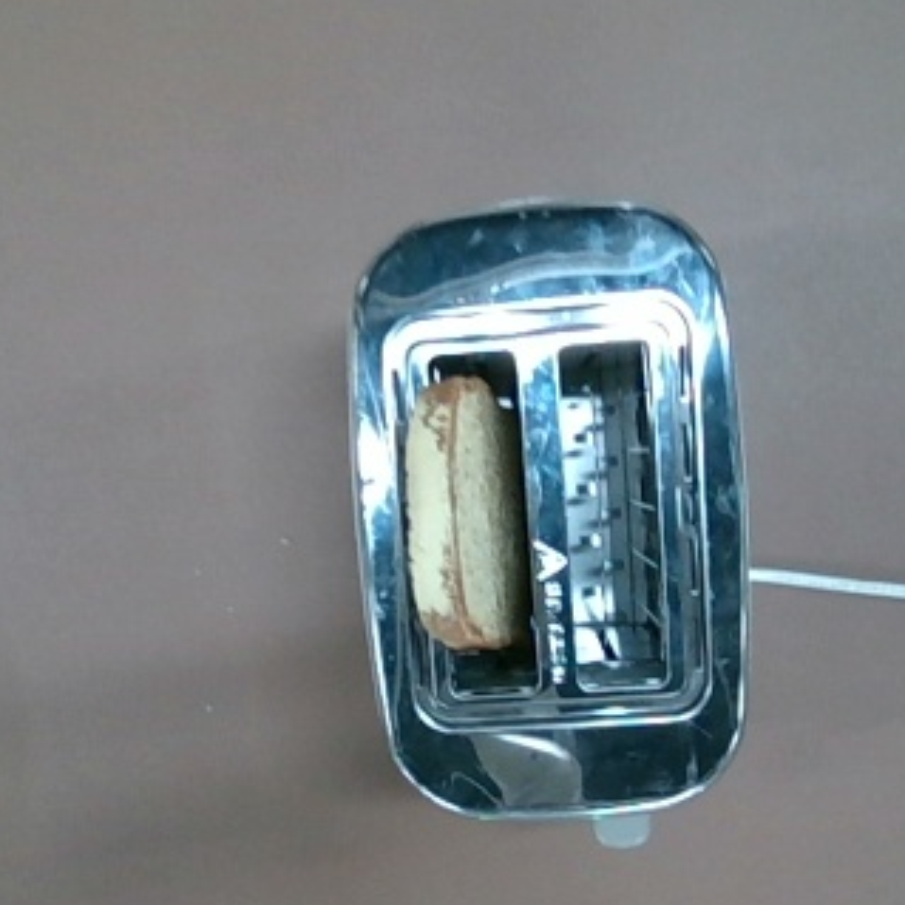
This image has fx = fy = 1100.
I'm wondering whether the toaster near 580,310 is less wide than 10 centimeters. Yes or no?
no
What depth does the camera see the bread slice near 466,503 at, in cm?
Approximately 41.6 centimeters.
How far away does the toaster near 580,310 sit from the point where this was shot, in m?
Roughly 0.428 meters from the viewpoint.
